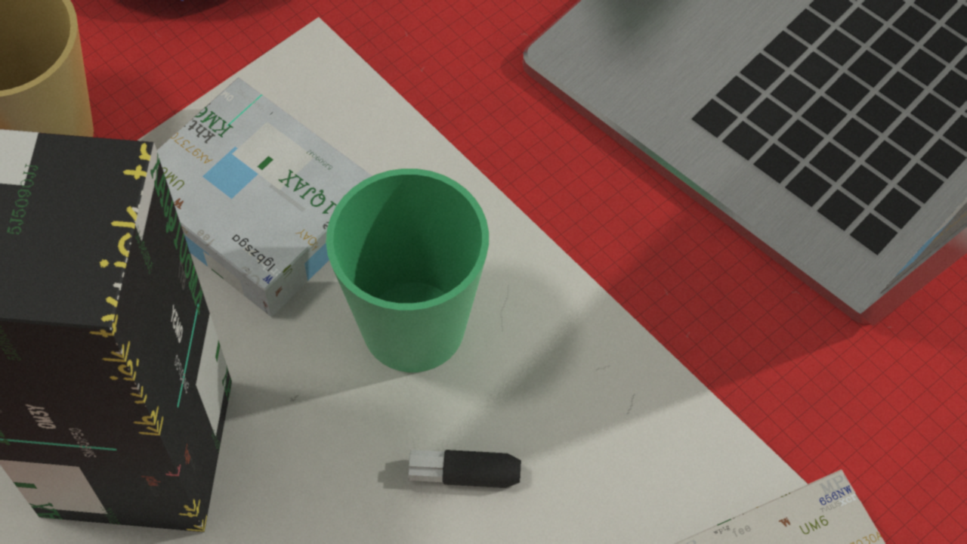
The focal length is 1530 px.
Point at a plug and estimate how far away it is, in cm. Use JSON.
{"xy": [464, 468], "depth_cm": 65.5}
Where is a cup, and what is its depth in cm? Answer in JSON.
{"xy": [409, 262], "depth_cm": 69.5}
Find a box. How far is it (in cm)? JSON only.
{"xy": [255, 193], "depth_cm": 70.2}
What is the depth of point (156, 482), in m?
0.602
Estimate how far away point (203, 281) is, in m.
0.711
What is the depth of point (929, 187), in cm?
72.5
